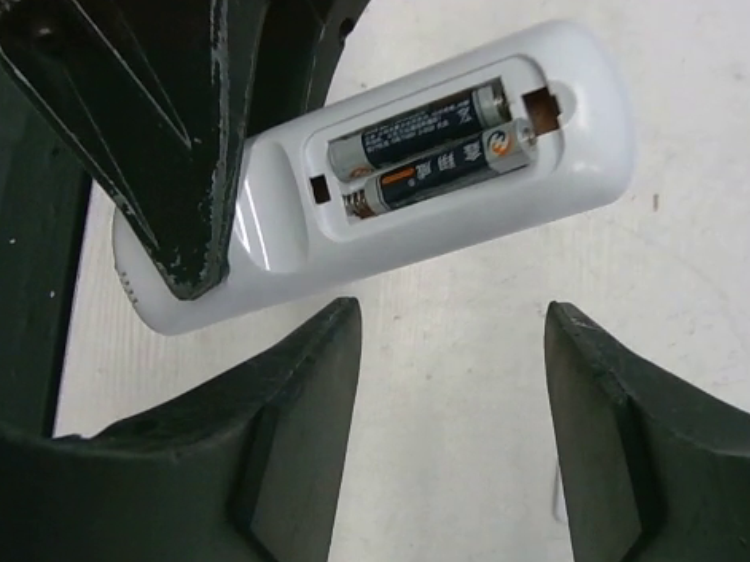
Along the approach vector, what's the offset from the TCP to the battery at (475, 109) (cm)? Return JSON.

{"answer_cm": 2.9}

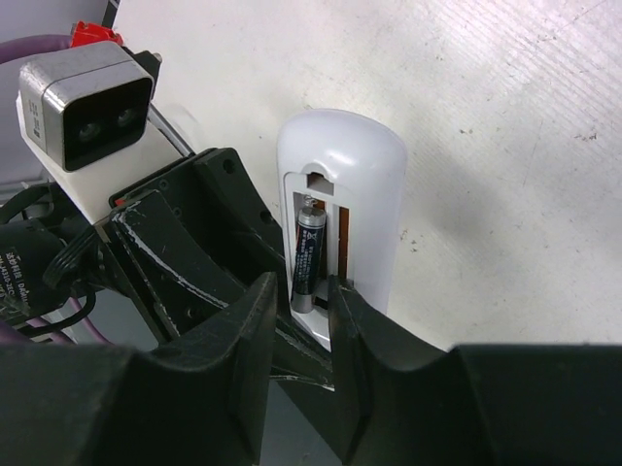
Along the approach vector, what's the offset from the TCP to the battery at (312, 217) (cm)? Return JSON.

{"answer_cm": 0.7}

